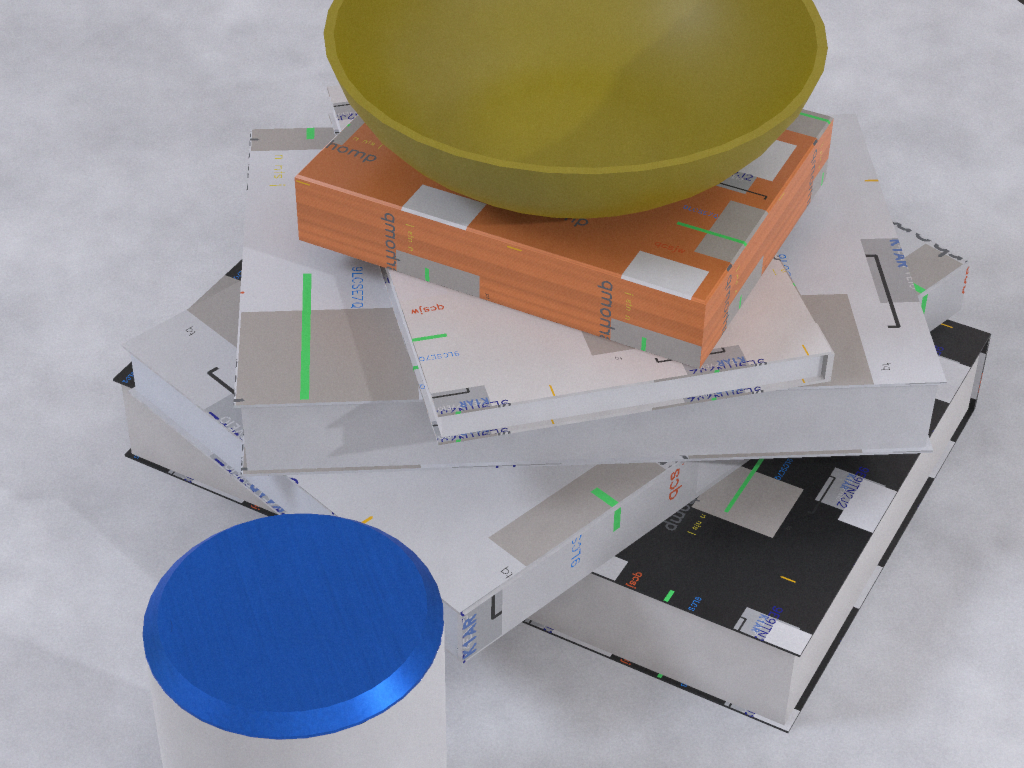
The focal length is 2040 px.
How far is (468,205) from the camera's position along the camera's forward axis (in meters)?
0.608

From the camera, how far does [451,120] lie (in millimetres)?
634

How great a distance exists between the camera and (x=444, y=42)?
0.650 meters

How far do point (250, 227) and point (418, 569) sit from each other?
0.616ft

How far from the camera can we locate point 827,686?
62.8cm

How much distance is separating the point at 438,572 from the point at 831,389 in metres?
0.129

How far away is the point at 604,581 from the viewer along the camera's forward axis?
61.7 cm

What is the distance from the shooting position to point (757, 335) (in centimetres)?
60.3

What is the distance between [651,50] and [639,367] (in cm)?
12.1

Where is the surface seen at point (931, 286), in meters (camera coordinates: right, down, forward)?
(0.141, -0.033, 0.688)

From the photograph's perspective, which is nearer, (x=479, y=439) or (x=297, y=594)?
(x=297, y=594)

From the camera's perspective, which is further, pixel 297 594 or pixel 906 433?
pixel 906 433

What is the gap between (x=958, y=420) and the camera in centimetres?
71.4

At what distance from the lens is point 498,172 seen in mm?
554

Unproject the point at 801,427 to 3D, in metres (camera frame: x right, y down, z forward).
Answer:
(0.087, 0.013, 0.617)

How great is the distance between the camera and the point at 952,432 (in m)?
0.711

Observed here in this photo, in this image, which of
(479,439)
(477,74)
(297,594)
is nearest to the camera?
(297,594)

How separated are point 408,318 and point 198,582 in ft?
0.428

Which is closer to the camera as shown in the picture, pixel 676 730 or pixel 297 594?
pixel 297 594

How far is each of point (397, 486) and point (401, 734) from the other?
0.130 meters

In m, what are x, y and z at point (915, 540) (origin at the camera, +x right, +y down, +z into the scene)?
(0.133, 0.052, 0.676)

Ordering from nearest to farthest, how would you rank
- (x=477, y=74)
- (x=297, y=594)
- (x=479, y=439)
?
1. (x=297, y=594)
2. (x=479, y=439)
3. (x=477, y=74)

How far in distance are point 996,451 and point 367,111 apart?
26.9 centimetres
